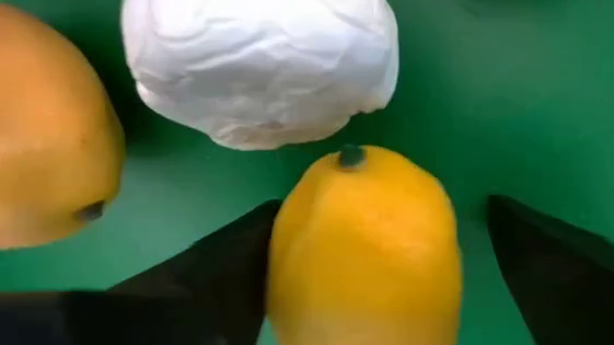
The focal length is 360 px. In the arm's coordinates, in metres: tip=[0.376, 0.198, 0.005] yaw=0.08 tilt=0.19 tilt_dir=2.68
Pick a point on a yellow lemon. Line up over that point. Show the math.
Yellow lemon: at (363, 249)
Going straight down, the gripper lands at: (383, 215)
Error right in the image ≈ -0.001 m
Error up in the image ≈ 0.011 m, ignoring height (the point only appears below the landing spot because of the viewpoint)
Image right, in the arm's axes = (cos(yaw), sin(yaw)) = (cos(0.08), sin(0.08)) = (0.997, 0.080)
Image up, in the arm's axes = (-sin(yaw), cos(yaw)) = (-0.080, 0.997)
Move = error right · image right + error up · image up = -0.001 · (0.997, 0.080) + 0.011 · (-0.080, 0.997) = (-0.002, 0.011) m
Target = tip + move = (0.376, 0.198) + (-0.002, 0.011) = (0.374, 0.209) m
Distance to move = √((-0.002)² + 0.011²) = 0.011 m
Lined up before the move (within 0.02 m)? 0.011 < 0.02, so yes
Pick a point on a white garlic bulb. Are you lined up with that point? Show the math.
White garlic bulb: at (261, 48)
Going straight down, the gripper lands at: (383, 215)
Error right in the image ≈ -0.017 m
Error up in the image ≈ 0.048 m
Image right, in the arm's axes = (cos(yaw), sin(yaw)) = (cos(0.08), sin(0.08)) = (0.997, 0.080)
Image up, in the arm's axes = (-sin(yaw), cos(yaw)) = (-0.080, 0.997)
Move = error right · image right + error up · image up = -0.017 · (0.997, 0.080) + 0.048 · (-0.080, 0.997) = (-0.021, 0.046) m
Target = tip + move = (0.376, 0.198) + (-0.021, 0.046) = (0.355, 0.244) m
Distance to move = √((-0.021)² + 0.046²) = 0.051 m
Lined up (within 0.02 m)? 0.051 ≥ 0.02, so no
